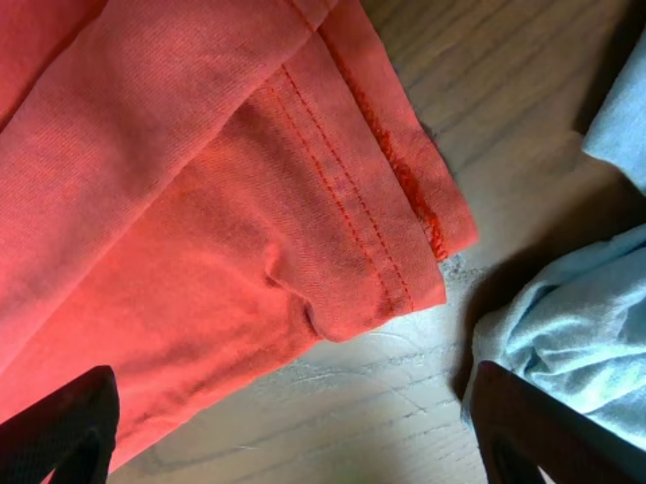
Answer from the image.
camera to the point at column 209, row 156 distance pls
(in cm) 12.8 centimetres
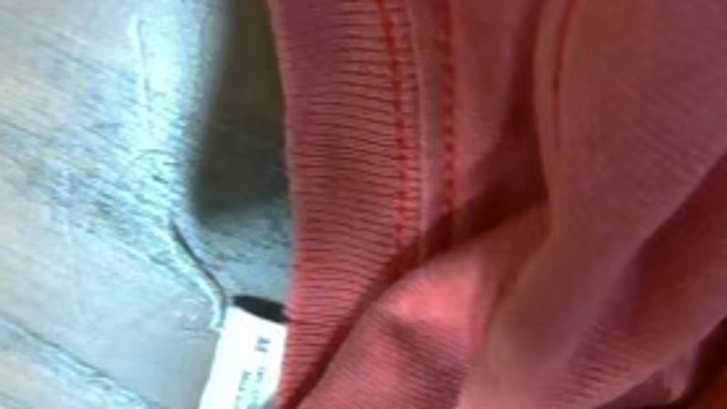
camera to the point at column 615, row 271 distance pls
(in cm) 9.6 centimetres
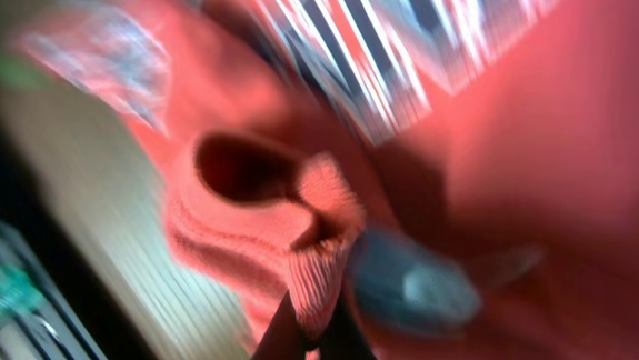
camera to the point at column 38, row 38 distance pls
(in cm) 17.6 centimetres
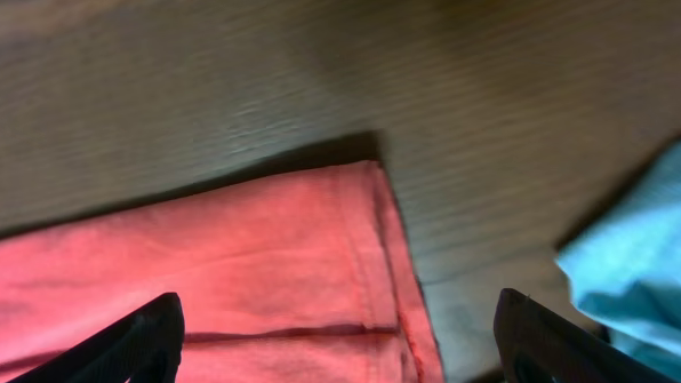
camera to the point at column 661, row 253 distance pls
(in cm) 17.2 centimetres
